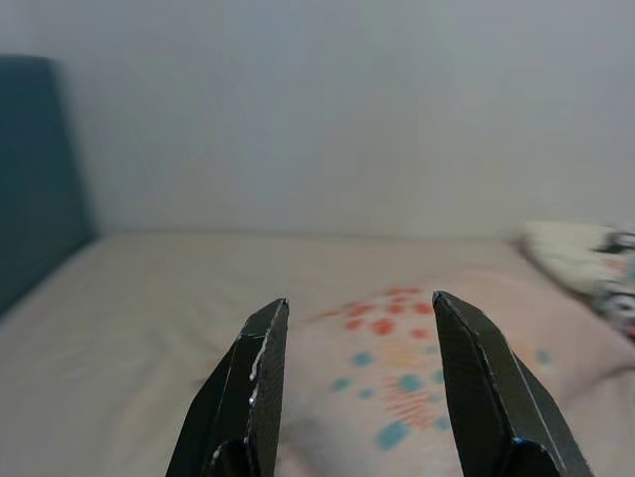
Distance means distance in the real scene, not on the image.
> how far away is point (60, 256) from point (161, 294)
approx. 289 millimetres
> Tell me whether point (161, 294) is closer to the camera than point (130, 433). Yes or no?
no
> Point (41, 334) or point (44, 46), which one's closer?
point (41, 334)
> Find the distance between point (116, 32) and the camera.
approx. 944 millimetres
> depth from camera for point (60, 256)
approx. 980 millimetres
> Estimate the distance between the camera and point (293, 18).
approx. 945 millimetres
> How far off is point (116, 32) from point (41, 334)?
approx. 650 millimetres
